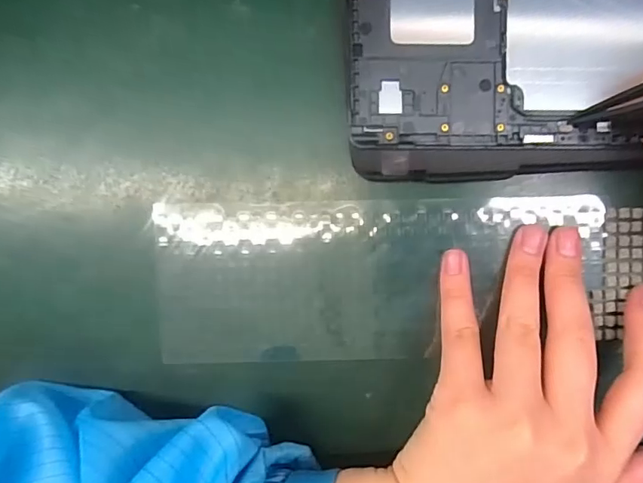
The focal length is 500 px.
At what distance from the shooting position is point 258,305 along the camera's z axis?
9.02 inches

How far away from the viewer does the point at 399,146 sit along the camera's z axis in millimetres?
194

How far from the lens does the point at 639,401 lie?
0.550ft

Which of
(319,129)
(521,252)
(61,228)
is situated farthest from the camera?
(61,228)

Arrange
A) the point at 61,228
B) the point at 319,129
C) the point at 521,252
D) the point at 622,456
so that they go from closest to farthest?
1. the point at 622,456
2. the point at 521,252
3. the point at 319,129
4. the point at 61,228

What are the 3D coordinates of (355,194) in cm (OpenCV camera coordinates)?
(1.6, -2.0, 22.1)

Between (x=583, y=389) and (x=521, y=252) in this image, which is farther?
(x=521, y=252)

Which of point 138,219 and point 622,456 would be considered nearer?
point 622,456

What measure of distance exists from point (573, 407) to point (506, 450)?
3.0 cm

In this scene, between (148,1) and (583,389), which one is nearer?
(583,389)

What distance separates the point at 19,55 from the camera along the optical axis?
0.820 feet

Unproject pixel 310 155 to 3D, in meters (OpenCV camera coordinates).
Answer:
(-0.003, -0.037, 0.224)

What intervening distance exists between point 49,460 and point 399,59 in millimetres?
196

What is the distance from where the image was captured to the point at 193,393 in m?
0.237

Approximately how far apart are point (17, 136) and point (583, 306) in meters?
0.251

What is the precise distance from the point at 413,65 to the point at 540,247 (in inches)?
3.54

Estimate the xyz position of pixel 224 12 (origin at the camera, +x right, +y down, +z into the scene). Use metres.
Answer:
(-0.038, -0.095, 0.230)

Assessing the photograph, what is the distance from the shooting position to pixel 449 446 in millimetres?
170

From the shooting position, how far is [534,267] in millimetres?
199

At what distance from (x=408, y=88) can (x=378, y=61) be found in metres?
0.015

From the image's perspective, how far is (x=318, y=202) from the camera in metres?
0.224

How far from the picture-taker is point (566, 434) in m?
0.160

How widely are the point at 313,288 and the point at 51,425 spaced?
0.112 meters
